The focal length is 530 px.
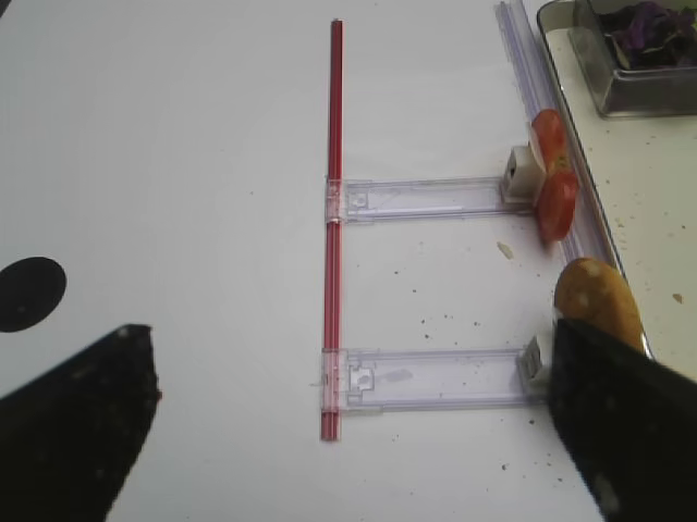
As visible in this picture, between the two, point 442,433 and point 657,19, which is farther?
point 657,19

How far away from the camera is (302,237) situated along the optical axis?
0.365 metres

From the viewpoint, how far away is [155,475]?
29.2 cm

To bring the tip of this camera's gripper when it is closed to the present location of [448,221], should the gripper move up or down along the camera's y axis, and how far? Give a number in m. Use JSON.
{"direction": "up", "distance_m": 0.038}

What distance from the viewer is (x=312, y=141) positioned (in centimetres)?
41.1

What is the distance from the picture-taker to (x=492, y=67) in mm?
449

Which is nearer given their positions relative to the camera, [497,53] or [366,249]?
[366,249]

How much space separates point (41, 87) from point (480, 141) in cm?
36.7

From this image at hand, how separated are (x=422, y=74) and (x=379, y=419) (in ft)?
0.926

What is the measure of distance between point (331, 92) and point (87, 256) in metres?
0.222

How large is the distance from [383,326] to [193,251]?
0.456ft

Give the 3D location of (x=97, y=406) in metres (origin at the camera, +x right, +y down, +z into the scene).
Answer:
(-0.045, 0.030, 0.096)

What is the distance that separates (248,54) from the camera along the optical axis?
0.465 m

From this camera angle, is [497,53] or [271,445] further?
[497,53]

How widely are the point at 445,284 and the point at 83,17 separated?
42.0 cm

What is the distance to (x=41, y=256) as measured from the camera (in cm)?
36.7

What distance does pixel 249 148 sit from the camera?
1.343 ft

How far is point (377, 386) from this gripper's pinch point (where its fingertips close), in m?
0.199

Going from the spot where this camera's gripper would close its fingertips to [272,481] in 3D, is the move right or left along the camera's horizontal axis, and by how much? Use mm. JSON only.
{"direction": "left", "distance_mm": 42}

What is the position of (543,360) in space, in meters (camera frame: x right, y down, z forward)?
(0.101, 0.064, 0.278)

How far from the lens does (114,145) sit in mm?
417

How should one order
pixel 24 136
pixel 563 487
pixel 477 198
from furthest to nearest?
pixel 24 136
pixel 477 198
pixel 563 487

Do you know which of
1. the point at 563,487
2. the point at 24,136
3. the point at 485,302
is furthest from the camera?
the point at 24,136

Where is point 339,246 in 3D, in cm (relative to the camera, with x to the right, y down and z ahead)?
(-0.7, 0.7, 36.1)

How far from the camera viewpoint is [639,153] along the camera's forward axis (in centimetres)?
38.9

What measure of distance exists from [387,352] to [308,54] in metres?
0.274

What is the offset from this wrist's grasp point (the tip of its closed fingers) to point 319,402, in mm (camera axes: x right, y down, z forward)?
(-18, 68, 186)
